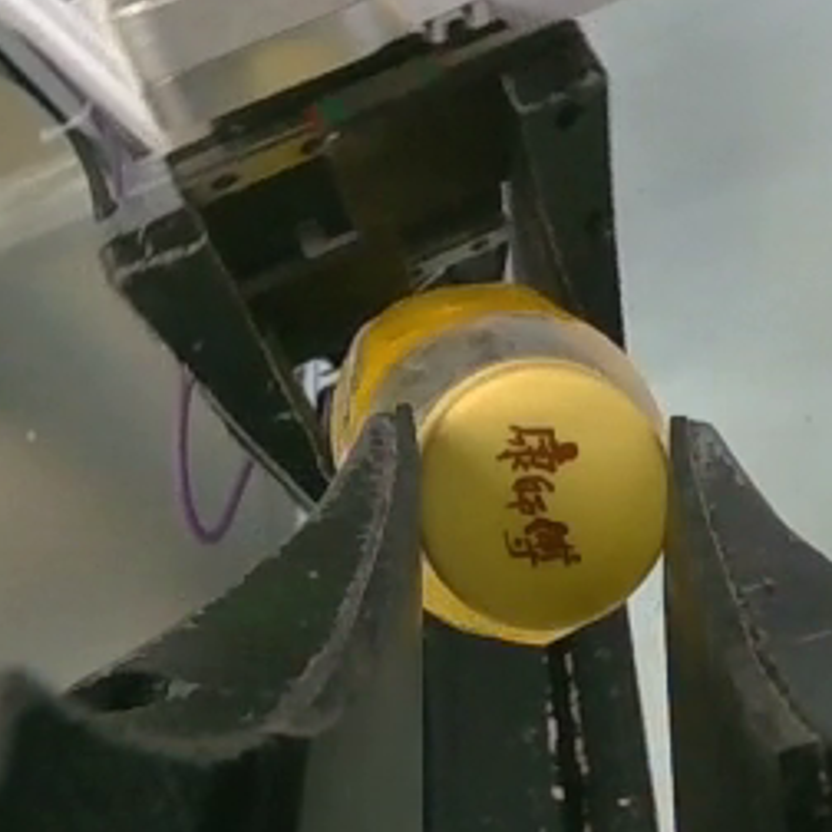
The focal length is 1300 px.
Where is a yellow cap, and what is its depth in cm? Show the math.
Location: (543, 463)
Endpoints: (541, 360), (550, 637)
Span in the image = sqrt((550 - 541)^2 + (637 - 360)^2) = 277 px
True span ≈ 3.0 cm
Depth = focal length * true span / span in the image = 1300 * 3.0 / 277 = 14.1 cm
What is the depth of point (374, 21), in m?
0.268
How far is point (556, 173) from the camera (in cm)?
28.9
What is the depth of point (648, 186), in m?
0.714
